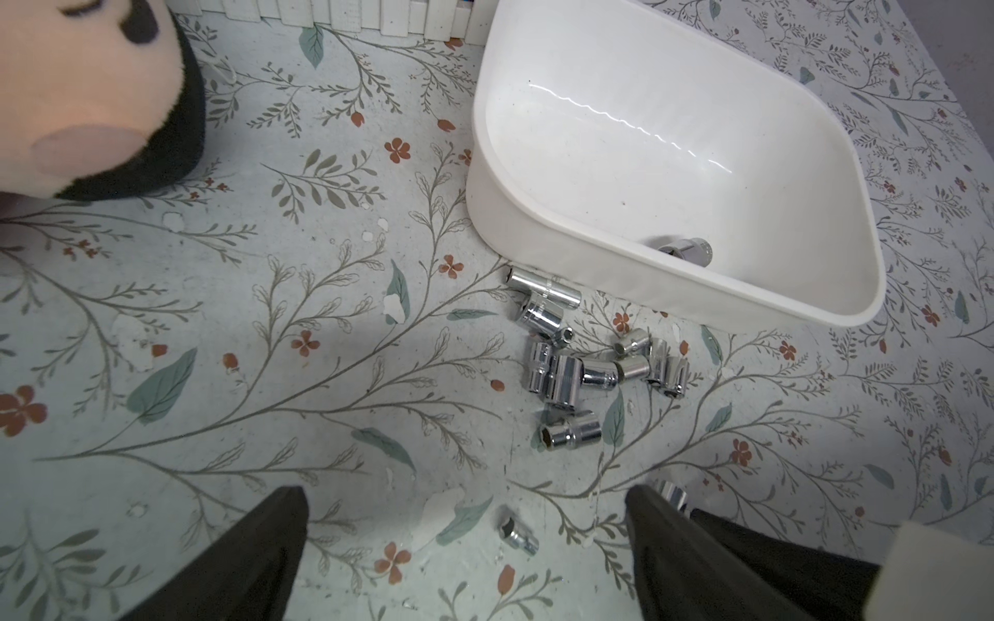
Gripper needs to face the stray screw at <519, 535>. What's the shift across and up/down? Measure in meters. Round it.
right: 0.02 meters, down: 0.08 meters

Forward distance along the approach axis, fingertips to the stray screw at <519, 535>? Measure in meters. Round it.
~0.04 meters

